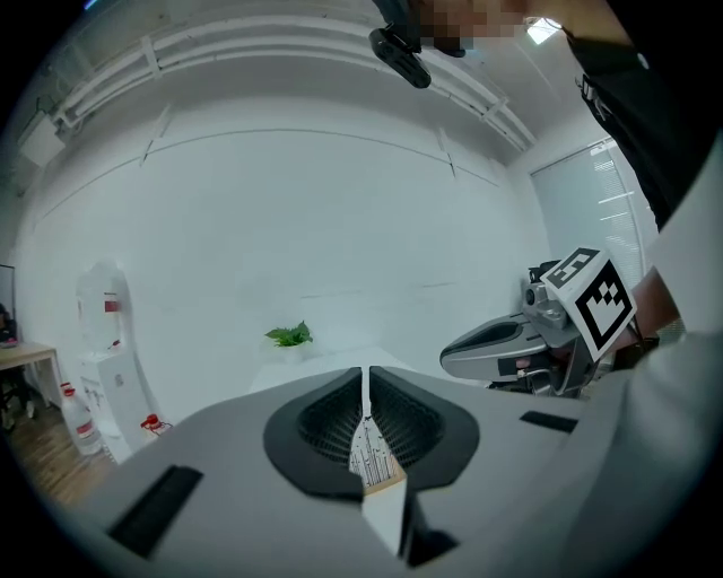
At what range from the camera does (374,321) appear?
879 millimetres

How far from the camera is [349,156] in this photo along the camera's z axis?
0.892 metres

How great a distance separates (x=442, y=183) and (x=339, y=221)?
84.5 centimetres

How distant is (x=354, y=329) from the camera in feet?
2.780

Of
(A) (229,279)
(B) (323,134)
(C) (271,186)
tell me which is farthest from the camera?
(B) (323,134)

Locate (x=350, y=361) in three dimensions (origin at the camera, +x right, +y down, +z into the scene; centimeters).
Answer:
(-5.5, 33.1, 71.9)

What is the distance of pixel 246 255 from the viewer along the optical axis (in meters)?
0.717

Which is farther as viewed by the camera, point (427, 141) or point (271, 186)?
point (427, 141)

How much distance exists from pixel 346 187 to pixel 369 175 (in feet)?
0.600

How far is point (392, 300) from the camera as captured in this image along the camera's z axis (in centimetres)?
91.4

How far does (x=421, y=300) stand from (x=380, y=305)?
0.873 ft

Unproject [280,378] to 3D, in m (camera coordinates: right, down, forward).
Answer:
(-0.311, 0.347, 0.564)

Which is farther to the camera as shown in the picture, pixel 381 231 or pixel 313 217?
pixel 381 231

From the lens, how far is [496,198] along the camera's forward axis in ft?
4.197

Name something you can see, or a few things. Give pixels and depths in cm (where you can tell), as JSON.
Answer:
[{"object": "potted plant", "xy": [293, 334], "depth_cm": 70.8}, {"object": "card", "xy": [365, 449]}]

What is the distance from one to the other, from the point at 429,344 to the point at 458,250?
2.177ft

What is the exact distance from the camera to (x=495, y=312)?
3.850ft

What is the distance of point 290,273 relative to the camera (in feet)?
2.540
